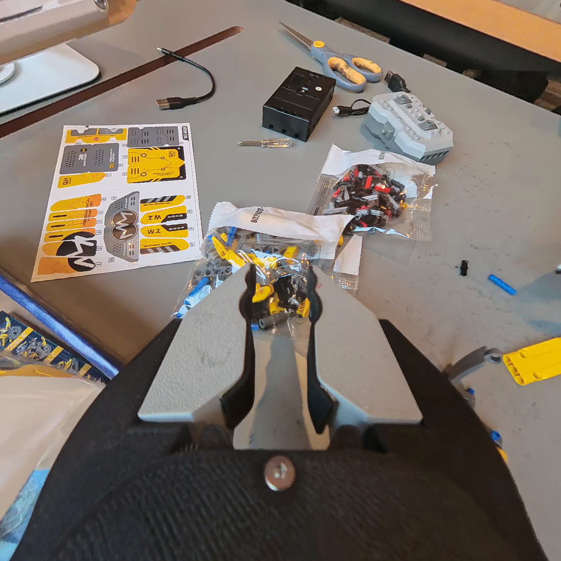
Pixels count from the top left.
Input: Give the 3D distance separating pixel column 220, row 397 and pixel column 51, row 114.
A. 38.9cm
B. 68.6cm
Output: A
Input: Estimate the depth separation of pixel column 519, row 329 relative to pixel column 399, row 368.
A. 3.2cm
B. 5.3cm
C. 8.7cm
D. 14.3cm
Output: D
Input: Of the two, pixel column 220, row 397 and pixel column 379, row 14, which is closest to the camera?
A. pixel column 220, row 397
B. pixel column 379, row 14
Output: A
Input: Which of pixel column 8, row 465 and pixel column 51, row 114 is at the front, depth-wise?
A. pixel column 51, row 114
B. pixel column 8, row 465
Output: B
